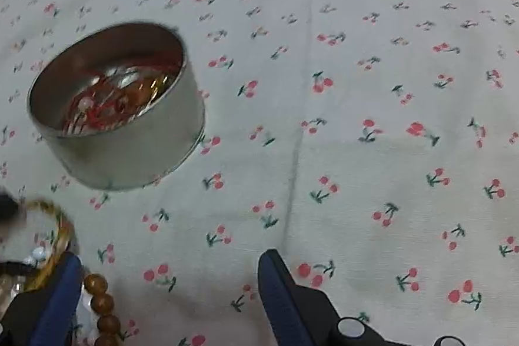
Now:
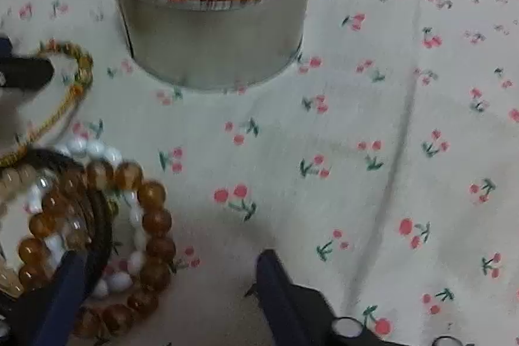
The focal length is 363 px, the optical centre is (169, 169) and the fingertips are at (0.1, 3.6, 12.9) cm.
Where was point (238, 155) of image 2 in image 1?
[156, 240]
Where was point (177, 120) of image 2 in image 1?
[106, 220]
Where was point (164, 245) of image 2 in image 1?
[109, 322]
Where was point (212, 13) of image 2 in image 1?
[112, 132]
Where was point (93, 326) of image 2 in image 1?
out of view
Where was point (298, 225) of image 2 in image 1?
[212, 287]
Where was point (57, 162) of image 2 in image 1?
[26, 269]
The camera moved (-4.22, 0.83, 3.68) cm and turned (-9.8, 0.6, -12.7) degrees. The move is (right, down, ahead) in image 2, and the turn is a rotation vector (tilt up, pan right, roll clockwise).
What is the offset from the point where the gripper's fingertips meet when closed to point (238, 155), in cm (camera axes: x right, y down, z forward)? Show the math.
Match in image 1: (156, 240)
Lens distortion: small
With the camera's turn undone = (156, 240) rotated by (9.8, -0.6, 12.7) degrees = (144, 173)
Parallax in x = 144 - 238 = -94 px
Pixels from centre = 144 - 169 = -25 px
Depth = (focal length · move right - pixels from centre · move ahead) / parallax = (363 · (-4.22) - (-25) · 3.68) / (-94) = (-1531.86 - (-92)) / (-94) = -1439.86 / (-94) = 15.3 cm
Right of the camera = (x - centre x) · depth / focal length = (238 - 169) · 15.3 / 363 = 2.9 cm
Down from the camera = (y - centre y) · depth / focal length = (155 - 169) · 15.3 / 363 = -0.6 cm
From the fingertips = (right, down, depth) - fingertips = (2.9, -0.6, 15.3) - (0.1, 3.6, 12.9) = (2.8, -4.2, 2.4) cm
Between the fingers? no
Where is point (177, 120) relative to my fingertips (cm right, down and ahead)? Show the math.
Match in image 1: (106, 220)
Lens distortion: small
With the camera's turn undone = (106, 220) rotated by (9.8, -0.6, 12.7) degrees = (100, 143)
Parallax in x = 100 - 177 = -77 px
Pixels from centre = 100 - 169 = -69 px
Depth = (focal length · move right - pixels from centre · move ahead) / parallax = (363 · (-4.22) - (-69) · 3.68) / (-77) = (-1531.86 - (-253.92)) / (-77) = -1277.94 / (-77) = 16.6 cm
Right of the camera = (x - centre x) · depth / focal length = (177 - 169) · 16.6 / 363 = 0.4 cm
Down from the camera = (y - centre y) · depth / focal length = (120 - 169) · 16.6 / 363 = -2.2 cm
From the fingertips = (right, down, depth) - fingertips = (0.4, -2.2, 16.6) - (0.1, 3.6, 12.9) = (0.3, -5.8, 3.7) cm
Between the fingers? no
